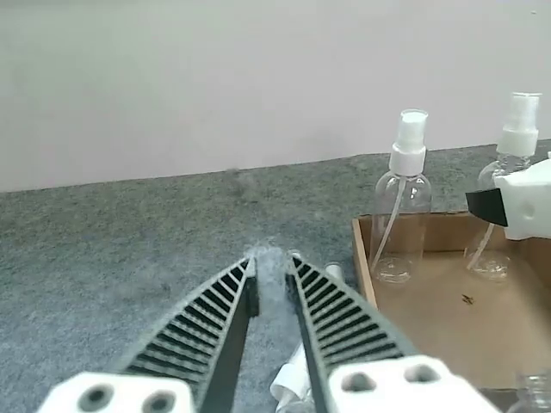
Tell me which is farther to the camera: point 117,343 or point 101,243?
point 101,243

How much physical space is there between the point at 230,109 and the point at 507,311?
336 millimetres

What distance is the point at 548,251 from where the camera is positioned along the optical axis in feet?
0.986

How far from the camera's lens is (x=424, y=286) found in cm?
31.4

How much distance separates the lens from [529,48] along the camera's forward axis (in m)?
0.437

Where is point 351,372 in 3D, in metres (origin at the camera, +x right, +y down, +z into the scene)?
(0.016, 0.034, 0.079)

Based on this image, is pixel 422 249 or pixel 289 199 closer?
pixel 422 249

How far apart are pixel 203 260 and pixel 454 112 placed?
1.134 feet

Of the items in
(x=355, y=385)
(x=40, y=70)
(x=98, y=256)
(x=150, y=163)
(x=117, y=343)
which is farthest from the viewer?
(x=150, y=163)

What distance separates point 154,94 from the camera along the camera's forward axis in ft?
1.435

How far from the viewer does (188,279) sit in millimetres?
341

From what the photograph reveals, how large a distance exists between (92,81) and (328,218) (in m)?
0.296

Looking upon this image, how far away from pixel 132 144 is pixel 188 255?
7.12 inches

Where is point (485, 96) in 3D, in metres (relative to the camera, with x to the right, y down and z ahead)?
(0.250, -0.130, 0.464)

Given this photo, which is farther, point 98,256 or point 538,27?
point 538,27

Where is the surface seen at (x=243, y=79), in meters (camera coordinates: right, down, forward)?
(-0.035, -0.142, 0.435)

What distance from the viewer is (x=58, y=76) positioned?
420mm

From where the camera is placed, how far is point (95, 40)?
0.404 meters

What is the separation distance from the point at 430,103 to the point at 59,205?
45.1 cm

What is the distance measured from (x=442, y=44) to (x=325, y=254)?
10.70 inches

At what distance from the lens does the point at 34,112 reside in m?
0.440

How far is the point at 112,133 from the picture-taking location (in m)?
0.459

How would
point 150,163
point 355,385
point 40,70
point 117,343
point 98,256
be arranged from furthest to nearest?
point 150,163 > point 40,70 > point 98,256 > point 117,343 > point 355,385
